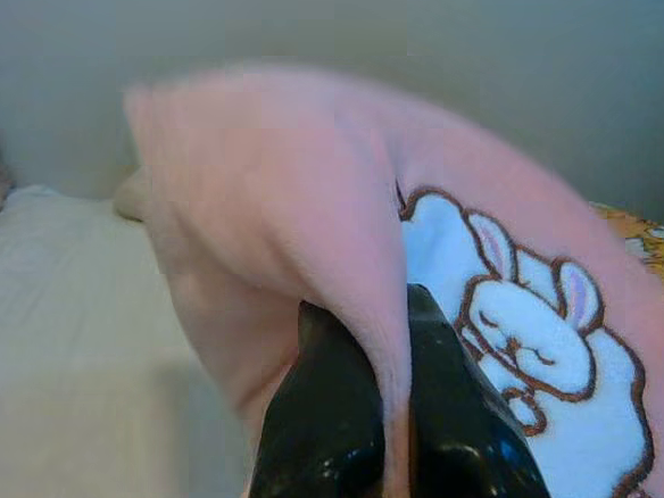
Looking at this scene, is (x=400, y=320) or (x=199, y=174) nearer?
(x=400, y=320)

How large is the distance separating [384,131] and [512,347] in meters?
0.069

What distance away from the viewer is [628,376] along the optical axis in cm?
11.0

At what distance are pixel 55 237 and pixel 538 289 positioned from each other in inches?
35.62

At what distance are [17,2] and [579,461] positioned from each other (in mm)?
1119

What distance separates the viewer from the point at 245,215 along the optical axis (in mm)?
92

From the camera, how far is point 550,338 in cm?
11.3

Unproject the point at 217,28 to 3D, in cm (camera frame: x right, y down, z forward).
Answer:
(-22.4, -43.0, 91.3)

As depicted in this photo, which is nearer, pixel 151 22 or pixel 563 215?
pixel 563 215

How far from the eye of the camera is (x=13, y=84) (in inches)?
37.03

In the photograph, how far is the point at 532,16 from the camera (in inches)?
35.29

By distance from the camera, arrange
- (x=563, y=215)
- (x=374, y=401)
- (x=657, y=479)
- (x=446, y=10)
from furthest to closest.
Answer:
(x=446, y=10), (x=563, y=215), (x=657, y=479), (x=374, y=401)

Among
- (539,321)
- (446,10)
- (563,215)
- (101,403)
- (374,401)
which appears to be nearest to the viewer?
(374,401)

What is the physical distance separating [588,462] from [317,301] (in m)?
0.068

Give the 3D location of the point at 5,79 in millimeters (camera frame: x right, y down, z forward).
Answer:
(-650, -338, 932)

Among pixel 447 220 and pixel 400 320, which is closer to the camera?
pixel 400 320

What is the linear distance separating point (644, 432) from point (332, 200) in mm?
86

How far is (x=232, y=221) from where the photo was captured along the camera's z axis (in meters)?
0.096

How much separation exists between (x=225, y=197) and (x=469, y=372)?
6.2 cm

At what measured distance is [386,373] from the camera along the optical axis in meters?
0.063

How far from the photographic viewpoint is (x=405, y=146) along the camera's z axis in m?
0.140

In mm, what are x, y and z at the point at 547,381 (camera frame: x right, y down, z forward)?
(49, 30, 104)

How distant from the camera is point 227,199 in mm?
99
